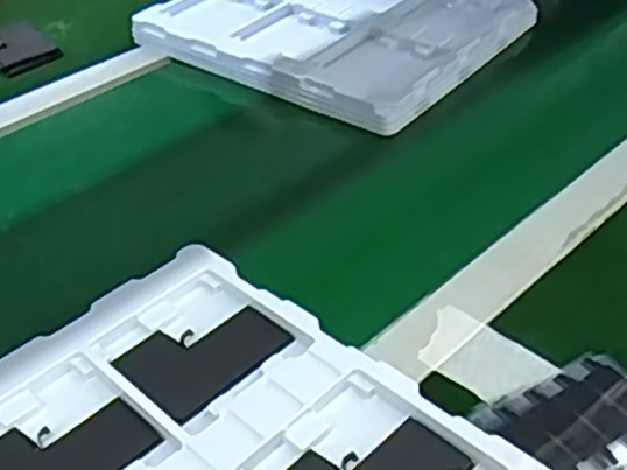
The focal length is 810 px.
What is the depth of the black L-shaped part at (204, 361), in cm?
48.0
